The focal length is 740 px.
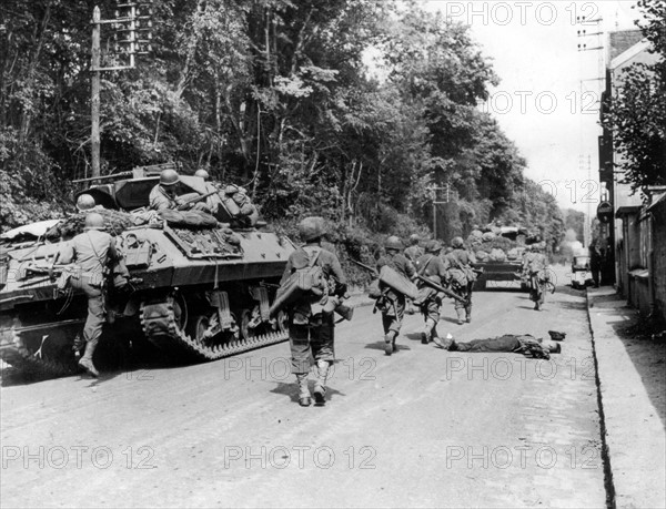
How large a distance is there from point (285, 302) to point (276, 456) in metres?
2.11

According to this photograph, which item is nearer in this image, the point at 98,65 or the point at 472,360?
the point at 472,360

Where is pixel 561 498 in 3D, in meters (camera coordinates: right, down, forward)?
(1.40, 1.50, 4.53)

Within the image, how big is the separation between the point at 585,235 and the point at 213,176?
1579 inches

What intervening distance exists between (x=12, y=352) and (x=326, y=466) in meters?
5.20

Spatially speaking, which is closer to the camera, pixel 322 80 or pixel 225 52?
pixel 225 52

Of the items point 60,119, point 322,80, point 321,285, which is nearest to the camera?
point 321,285

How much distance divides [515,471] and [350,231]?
64.4 feet

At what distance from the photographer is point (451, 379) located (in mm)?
8492

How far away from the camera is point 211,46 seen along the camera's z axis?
763 inches

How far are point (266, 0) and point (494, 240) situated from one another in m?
11.6

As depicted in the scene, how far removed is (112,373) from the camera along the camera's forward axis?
9477 mm

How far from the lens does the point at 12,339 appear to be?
8578mm

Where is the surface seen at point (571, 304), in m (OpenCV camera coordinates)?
(6.32, 1.33, 19.59)

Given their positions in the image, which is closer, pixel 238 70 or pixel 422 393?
pixel 422 393

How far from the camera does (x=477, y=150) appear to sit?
164ft

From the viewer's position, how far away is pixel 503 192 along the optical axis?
59.1 meters

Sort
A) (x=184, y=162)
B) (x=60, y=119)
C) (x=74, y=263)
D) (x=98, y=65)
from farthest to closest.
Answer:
(x=184, y=162), (x=60, y=119), (x=98, y=65), (x=74, y=263)

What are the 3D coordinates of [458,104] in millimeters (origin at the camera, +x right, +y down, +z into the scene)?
(6185, -7357, 36250)

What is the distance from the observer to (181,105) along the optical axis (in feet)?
60.6

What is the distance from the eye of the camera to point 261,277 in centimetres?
1173

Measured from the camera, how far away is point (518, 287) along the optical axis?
26.7 meters

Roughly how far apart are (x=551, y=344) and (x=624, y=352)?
1000mm
